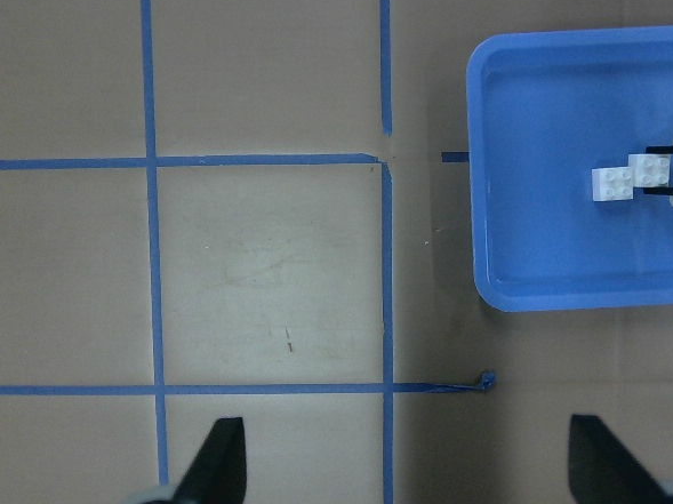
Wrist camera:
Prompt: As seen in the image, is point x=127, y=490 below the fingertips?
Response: Yes.

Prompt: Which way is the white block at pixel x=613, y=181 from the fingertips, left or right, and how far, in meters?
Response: It comes to 0.223 meters to the right.

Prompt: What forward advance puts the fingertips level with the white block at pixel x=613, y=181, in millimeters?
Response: About 368 millimeters.

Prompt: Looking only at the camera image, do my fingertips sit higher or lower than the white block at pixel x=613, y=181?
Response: In the camera image, the fingertips appear lower than the white block at pixel x=613, y=181.

